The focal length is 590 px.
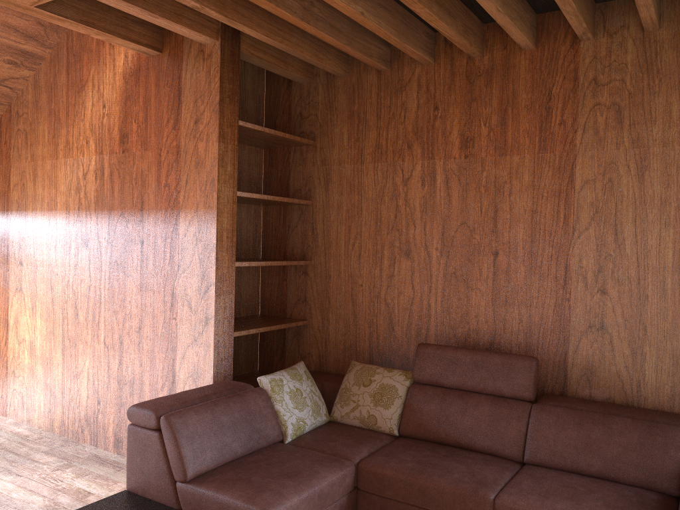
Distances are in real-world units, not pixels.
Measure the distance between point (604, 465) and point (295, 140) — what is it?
239 centimetres

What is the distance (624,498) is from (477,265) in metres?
1.31

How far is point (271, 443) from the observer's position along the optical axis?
9.17ft

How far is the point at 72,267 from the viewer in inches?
145

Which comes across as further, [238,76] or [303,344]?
[303,344]

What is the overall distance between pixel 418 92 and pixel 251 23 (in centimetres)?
102

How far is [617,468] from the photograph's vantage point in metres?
2.45

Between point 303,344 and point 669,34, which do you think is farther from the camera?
point 303,344

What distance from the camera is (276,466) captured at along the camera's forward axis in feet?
8.23

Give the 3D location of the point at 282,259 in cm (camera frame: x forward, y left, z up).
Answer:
(374, 43, -1)

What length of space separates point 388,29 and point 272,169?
54.4 inches

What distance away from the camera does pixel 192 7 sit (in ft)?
8.49

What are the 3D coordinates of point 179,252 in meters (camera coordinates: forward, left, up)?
(3.17, 0.92, 0.03)

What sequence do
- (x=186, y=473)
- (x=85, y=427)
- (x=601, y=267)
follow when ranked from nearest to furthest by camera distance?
(x=186, y=473) < (x=601, y=267) < (x=85, y=427)

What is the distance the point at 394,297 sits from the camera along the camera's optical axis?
3430mm

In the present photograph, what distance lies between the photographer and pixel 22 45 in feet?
12.0

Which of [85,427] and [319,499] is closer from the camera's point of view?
[319,499]

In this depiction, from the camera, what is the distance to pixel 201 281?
10.1ft

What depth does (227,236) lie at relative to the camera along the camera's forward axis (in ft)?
10.2

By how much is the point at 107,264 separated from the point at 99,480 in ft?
3.96

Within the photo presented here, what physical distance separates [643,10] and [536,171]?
0.84 metres

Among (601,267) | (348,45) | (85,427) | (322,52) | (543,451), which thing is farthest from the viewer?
(85,427)

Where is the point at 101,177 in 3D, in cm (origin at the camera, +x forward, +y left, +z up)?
(352, 148, 48)
